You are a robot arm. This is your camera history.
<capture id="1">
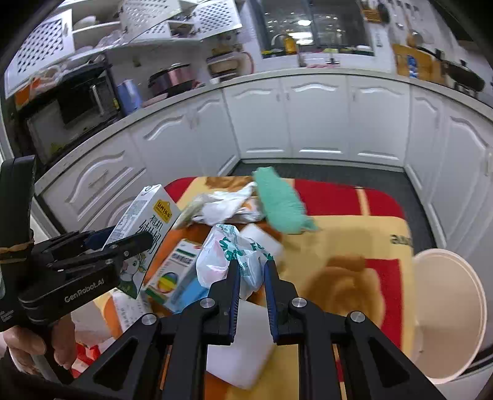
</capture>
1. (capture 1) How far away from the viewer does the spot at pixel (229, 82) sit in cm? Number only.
123.5
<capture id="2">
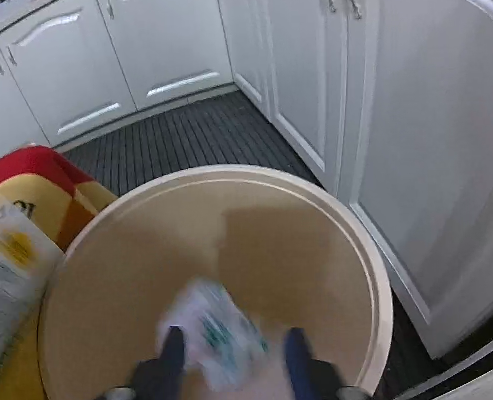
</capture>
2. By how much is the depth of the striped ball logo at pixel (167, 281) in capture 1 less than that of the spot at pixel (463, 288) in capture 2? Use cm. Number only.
15.4
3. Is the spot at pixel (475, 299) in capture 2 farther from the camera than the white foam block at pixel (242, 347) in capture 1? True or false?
True.
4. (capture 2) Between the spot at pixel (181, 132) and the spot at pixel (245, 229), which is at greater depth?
spot at pixel (181, 132)
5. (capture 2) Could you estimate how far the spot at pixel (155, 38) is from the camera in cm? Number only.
115.3
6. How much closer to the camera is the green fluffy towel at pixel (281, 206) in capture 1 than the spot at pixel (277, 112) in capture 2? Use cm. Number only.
73.8
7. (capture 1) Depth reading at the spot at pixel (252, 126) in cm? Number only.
143.0
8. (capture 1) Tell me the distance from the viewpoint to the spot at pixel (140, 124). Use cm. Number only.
72.3
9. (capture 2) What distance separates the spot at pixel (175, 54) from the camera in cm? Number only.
123.5
